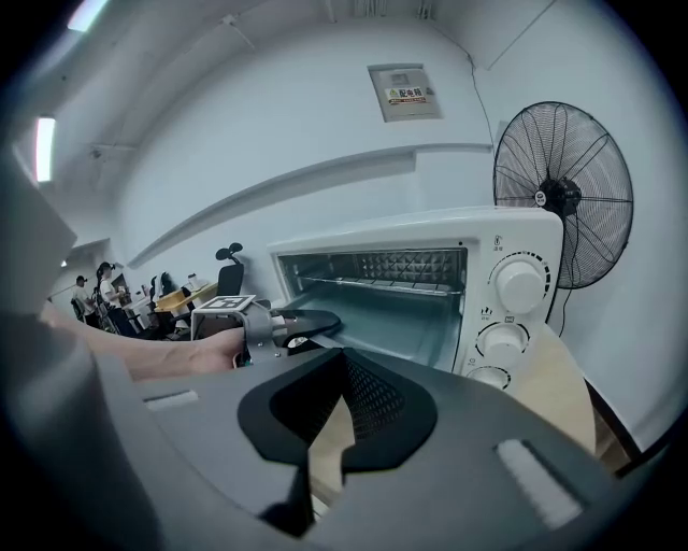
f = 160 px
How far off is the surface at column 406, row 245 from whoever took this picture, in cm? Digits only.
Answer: 14.5
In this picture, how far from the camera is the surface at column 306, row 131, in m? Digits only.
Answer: 0.909
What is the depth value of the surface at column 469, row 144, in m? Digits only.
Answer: 0.816
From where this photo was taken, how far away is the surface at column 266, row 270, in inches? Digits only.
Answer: 55.3
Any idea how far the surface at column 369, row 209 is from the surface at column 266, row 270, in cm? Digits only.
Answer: 104.8
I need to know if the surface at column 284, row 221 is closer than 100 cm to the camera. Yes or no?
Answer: No
